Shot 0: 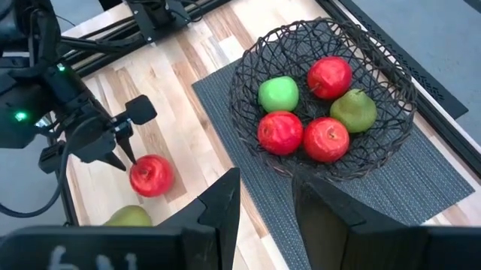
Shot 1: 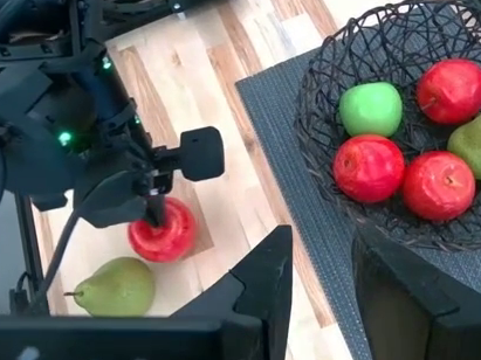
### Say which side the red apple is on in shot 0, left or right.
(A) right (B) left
A

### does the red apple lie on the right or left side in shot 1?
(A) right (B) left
A

